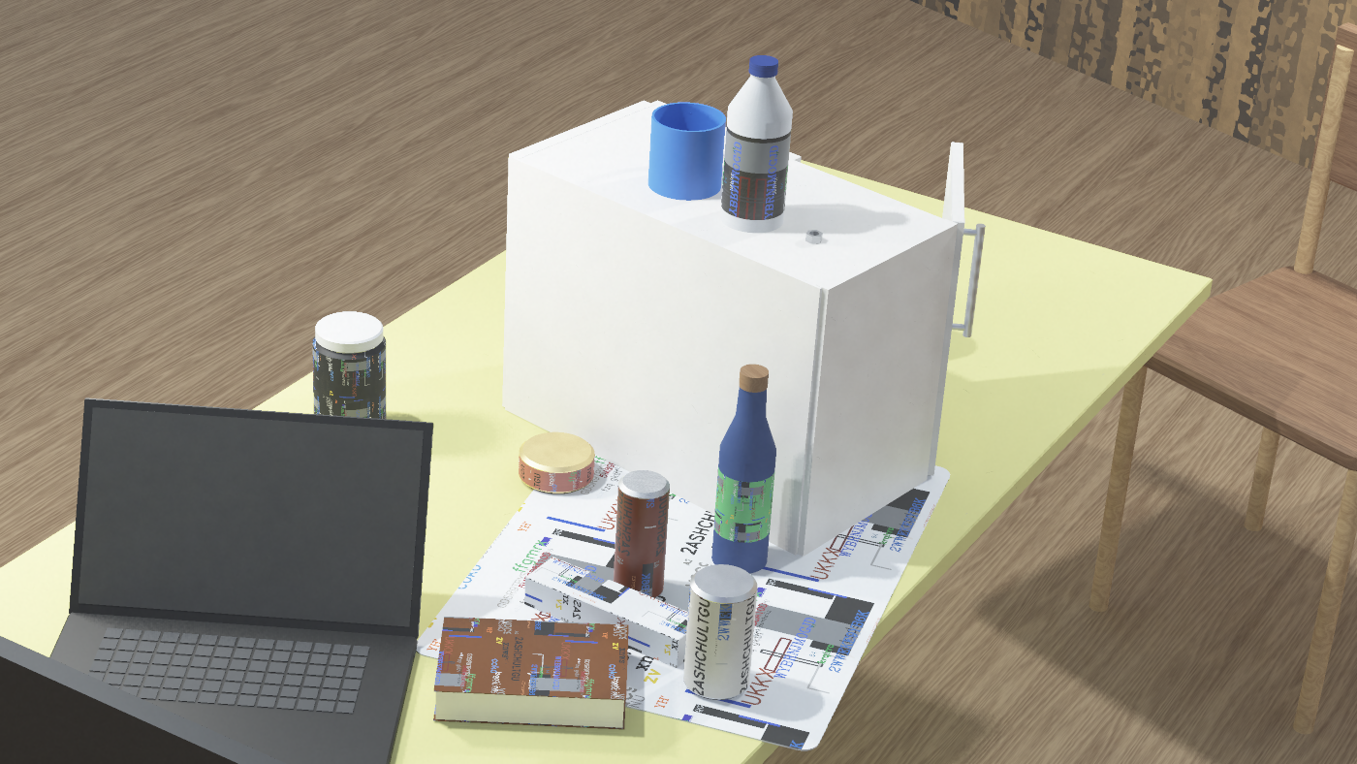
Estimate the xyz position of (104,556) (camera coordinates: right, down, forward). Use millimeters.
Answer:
(-578, 175, 2571)

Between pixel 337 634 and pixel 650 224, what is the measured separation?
552 millimetres

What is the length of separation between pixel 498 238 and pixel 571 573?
2.267 meters

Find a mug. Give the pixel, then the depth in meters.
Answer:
[686, 150], 2.742 meters

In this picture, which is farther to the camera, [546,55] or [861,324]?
[546,55]

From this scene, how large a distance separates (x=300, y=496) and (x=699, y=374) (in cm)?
46.3

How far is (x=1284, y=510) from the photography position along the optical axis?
4.140 m

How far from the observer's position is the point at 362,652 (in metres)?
2.536

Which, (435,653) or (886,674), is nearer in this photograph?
(435,653)

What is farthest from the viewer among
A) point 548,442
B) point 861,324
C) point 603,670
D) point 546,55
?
point 546,55

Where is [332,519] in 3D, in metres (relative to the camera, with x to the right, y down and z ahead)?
(-0.348, 0.138, 2.570)

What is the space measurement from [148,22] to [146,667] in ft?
11.323

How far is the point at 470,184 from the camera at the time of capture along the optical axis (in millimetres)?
5054

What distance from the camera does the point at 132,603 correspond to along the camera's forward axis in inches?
101.18

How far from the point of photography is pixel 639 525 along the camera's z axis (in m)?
2.614

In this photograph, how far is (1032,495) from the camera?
413.6 cm

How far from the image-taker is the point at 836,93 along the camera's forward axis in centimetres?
556.8

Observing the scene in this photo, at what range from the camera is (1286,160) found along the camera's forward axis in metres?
5.386

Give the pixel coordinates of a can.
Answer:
(720, 631)
